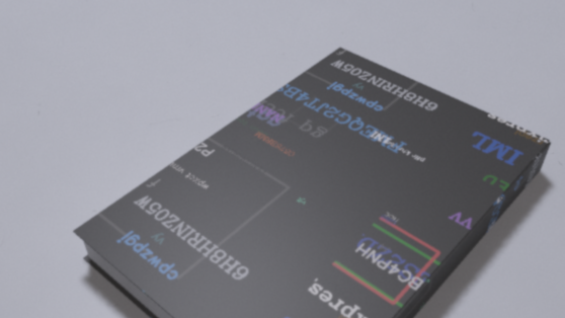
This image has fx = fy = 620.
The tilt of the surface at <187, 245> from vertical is 90°.
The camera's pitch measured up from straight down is 47°.
